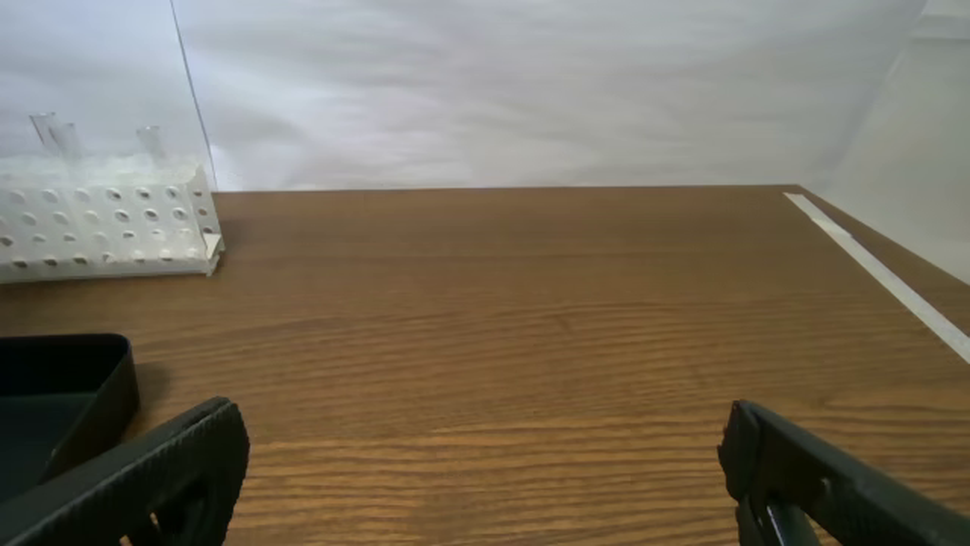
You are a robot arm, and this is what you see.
Operator: Checking alignment with the black tray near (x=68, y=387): does the arm go left or right? Use a full sentence.
Robot: Horizontally, the black tray is offset from the gripper to the left.
Operator: How far is the black tray beyond where the jaws currently end, along the gripper axis, in meters? Use a full sentence.
Robot: Measured along the approach axis, the fingertips are short of the black tray by 0.166 m.
